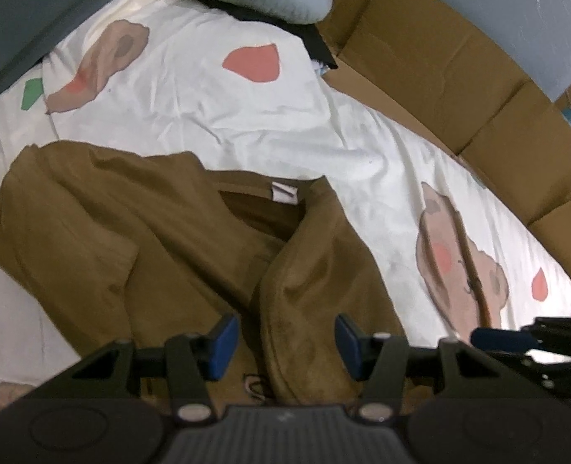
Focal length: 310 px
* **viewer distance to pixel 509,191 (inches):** 18.5
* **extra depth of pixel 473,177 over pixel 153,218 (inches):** 9.0
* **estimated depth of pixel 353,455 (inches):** 1.7
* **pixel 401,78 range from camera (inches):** 19.6
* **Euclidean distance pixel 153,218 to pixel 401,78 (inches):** 20.2
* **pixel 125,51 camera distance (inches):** 11.0
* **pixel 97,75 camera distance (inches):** 10.8
